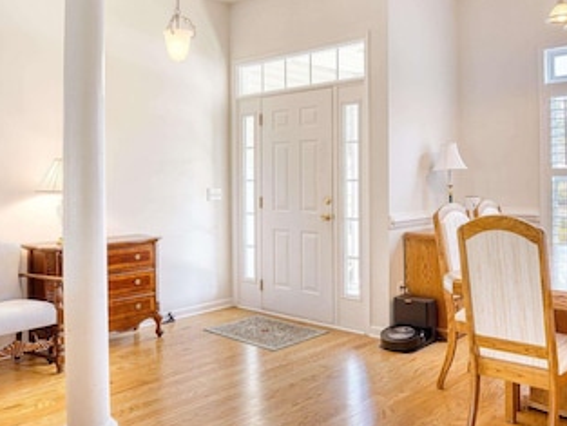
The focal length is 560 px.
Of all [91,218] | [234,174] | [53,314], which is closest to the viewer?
[91,218]

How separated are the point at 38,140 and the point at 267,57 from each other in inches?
80.7

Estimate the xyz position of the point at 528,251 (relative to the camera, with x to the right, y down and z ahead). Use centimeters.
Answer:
(100, 16, 220)

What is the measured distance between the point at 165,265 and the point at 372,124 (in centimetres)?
230

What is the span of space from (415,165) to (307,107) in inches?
43.8

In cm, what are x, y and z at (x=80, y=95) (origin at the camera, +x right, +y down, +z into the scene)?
(-92, -55, 274)

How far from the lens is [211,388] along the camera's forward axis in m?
3.56

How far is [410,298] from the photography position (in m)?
4.37

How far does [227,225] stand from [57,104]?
1900 mm

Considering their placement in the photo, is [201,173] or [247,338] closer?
[247,338]

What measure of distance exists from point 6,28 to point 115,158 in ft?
4.10

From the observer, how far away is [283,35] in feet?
16.9

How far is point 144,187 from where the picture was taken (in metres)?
5.21

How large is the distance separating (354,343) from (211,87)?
2844 millimetres

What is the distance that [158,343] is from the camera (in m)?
4.61

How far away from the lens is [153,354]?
14.2 ft

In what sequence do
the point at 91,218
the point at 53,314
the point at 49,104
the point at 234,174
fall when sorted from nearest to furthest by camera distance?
1. the point at 91,218
2. the point at 53,314
3. the point at 49,104
4. the point at 234,174

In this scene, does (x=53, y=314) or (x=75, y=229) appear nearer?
(x=75, y=229)

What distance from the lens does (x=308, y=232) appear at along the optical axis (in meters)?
5.05

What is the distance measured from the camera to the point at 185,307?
5478 mm

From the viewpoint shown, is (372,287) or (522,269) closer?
(522,269)

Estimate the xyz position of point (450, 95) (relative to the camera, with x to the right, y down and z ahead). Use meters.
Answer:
(1.56, -1.10, 5.01)

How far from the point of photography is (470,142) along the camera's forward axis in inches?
199
